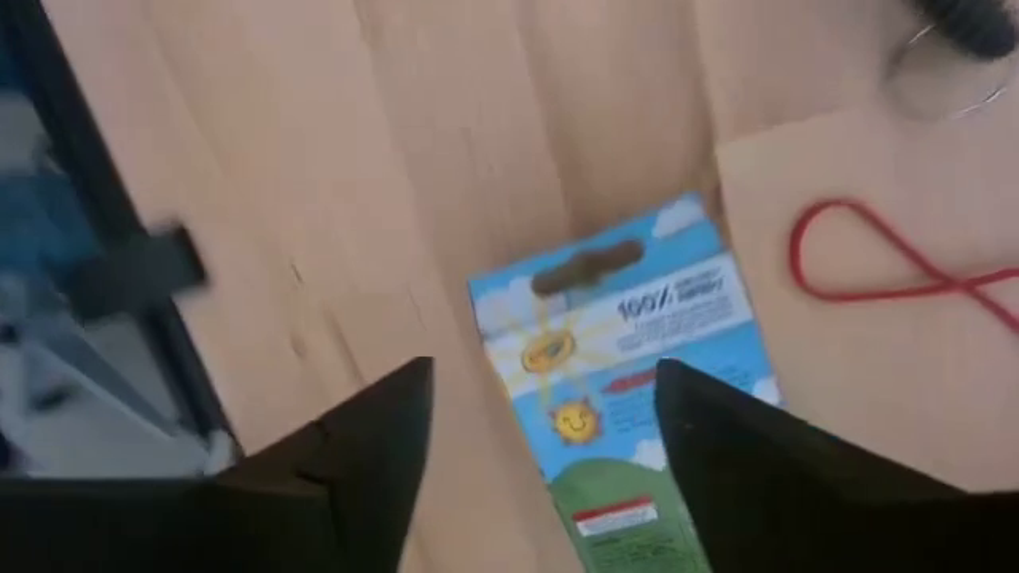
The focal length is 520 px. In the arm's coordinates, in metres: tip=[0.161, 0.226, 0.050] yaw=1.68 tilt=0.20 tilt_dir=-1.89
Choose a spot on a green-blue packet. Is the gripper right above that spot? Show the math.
Green-blue packet: at (639, 319)
Where the gripper would land: (566, 320)
Error right in the image ≈ 0.019 m
Error up in the image ≈ 0.002 m
Image right, in the arm's axes = (cos(yaw), sin(yaw)) = (cos(1.68), sin(1.68)) = (-0.109, 0.994)
Image up, in the arm's axes = (-sin(yaw), cos(yaw)) = (-0.994, -0.109)
Move = error right × image right + error up × image up = 0.019 × (-0.109, 0.994) + 0.002 × (-0.994, -0.109) = (-0.004, 0.019) m
Goal = tip + move = (0.161, 0.226) + (-0.004, 0.019) = (0.157, 0.245) m
Length of the move = √((-0.004)² + 0.019²) = 0.019 m
Lined up (within 0.02 m)? 0.019 < 0.02, so yes
